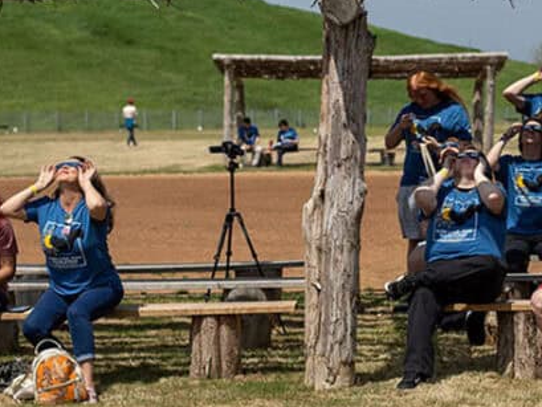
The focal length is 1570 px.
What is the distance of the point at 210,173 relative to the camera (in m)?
31.9

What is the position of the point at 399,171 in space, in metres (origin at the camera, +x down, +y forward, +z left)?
(-0.60, 29.75, -2.44)

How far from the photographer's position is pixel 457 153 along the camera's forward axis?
9877mm

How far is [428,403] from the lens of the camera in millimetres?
9162

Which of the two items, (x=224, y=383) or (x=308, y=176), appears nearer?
(x=224, y=383)

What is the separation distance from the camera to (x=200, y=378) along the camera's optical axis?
10.1m

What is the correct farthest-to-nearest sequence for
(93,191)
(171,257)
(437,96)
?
(171,257)
(437,96)
(93,191)

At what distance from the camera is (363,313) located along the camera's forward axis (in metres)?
12.8

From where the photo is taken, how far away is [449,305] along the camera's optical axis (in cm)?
977

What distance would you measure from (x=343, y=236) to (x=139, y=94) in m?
70.4

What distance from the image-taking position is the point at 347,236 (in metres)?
9.68

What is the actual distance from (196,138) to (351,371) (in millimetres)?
39972

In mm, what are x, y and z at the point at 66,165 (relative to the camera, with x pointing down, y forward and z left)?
(-236, 9661, 1245)

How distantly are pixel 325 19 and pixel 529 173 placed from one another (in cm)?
204

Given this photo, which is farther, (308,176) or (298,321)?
(308,176)

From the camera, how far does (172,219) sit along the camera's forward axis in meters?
21.3

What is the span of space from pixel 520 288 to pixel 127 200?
14918 millimetres

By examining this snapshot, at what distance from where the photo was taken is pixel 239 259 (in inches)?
620

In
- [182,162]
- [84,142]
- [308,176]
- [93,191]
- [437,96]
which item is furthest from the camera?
[84,142]

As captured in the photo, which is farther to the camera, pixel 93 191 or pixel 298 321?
pixel 298 321

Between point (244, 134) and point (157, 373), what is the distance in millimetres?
21624

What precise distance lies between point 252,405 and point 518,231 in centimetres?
263

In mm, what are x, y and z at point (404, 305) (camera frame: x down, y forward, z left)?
(823, 12627, -1078)
